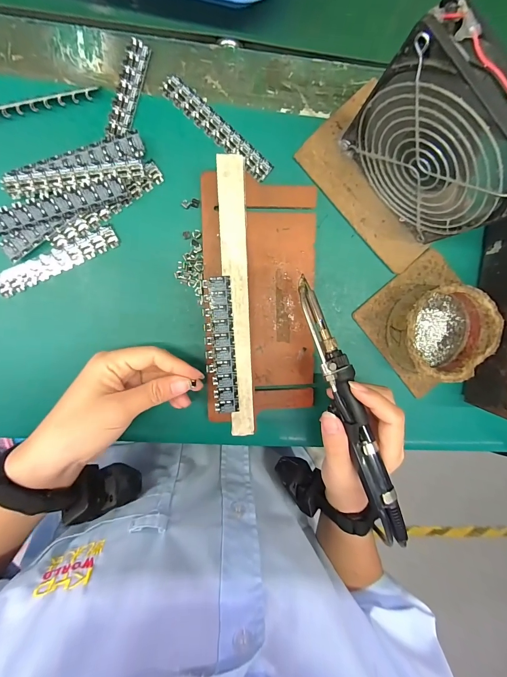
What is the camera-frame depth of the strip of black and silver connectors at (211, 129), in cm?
26.3
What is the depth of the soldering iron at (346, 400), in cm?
23.9
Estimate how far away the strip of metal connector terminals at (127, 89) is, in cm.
25.3
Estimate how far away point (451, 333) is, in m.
0.258
